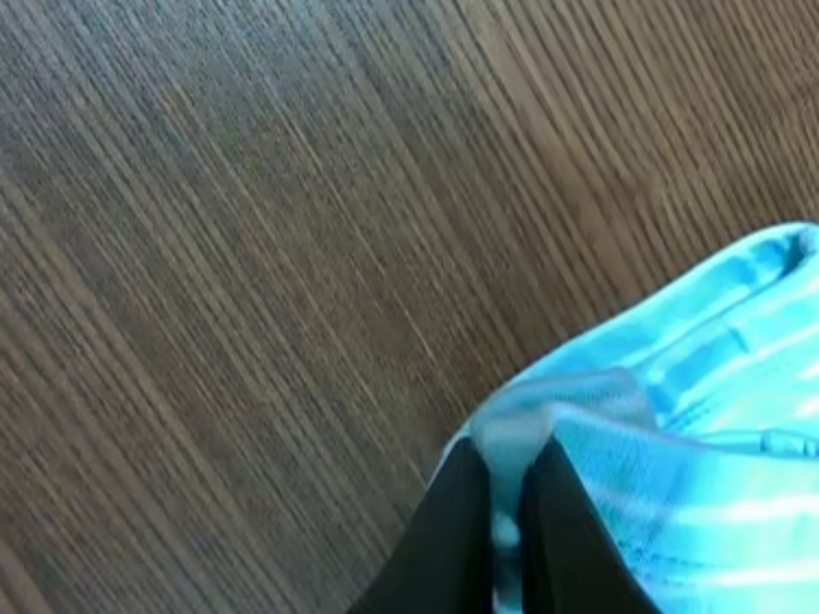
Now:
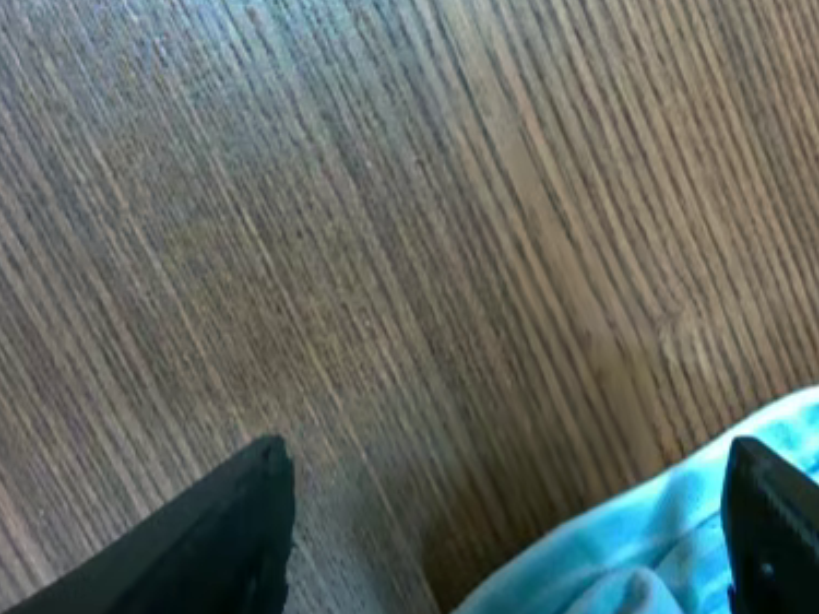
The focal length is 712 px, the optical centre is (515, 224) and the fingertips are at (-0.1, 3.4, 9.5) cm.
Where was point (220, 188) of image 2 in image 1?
[275, 108]
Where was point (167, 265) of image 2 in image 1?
[239, 171]
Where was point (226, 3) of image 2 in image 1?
out of view
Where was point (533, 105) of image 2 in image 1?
[515, 22]
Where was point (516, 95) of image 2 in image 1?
[500, 14]
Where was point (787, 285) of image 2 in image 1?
[737, 153]
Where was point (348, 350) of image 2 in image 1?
[386, 229]
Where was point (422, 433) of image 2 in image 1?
[451, 292]
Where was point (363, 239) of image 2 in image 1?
[390, 139]
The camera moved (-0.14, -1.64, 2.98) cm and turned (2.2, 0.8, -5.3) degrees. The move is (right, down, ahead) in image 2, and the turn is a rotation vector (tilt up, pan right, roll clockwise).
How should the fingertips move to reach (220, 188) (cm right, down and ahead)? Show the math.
Same point in image 1: (275, 108)
Lens distortion: small
Without the rotation = (275, 108) rotated by (-2.2, -0.8, 5.3) degrees = (276, 113)
Parallax in y = 113 − 188 = -75 px
Pixels from centre = 113 − 224 = -111 px
Depth = (focal length × move down − pixels from centre × move ahead) / parallax = (712 × (-1.64) − (-111) × 2.98) / (-75) = (-1167.68 − (-330.78)) / (-75) = -836.9 / (-75) = 11.2 cm
Right of the camera = (x − centre x) × depth / focal length = (220 − 515) × 11.2 / 712 = -4.6 cm
Down from the camera = (y − centre y) × depth / focal length = (188 − 224) × 11.2 / 712 = -0.6 cm
From the fingertips = (right, down, depth) − fingertips = (-4.6, -0.6, 11.2) − (-0.1, 3.4, 9.5) = (-4.5, -4.0, 1.7) cm
If I closed now, would that point be between the fingertips? no
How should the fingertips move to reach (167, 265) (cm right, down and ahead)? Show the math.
Same point in image 1: (239, 171)
Lens distortion: small
Without the rotation = (239, 171) rotated by (-2.2, -0.8, 5.3) degrees = (233, 172)
Parallax in y = 172 − 265 = -93 px
Pixels from centre = 172 − 224 = -52 px
Depth = (focal length × move down − pixels from centre × move ahead) / parallax = (712 × (-1.64) − (-52) × 2.98) / (-93) = (-1167.68 − (-154.96)) / (-93) = -1012.72 / (-93) = 10.9 cm
Right of the camera = (x − centre x) × depth / focal length = (167 − 515) × 10.9 / 712 = -5.3 cm
Down from the camera = (y − centre y) × depth / focal length = (265 − 224) × 10.9 / 712 = 0.6 cm
From the fingertips = (right, down, depth) − fingertips = (-5.3, 0.6, 10.9) − (-0.1, 3.4, 9.5) = (-5.2, -2.8, 1.4) cm
If I closed now, would that point be between the fingertips? no
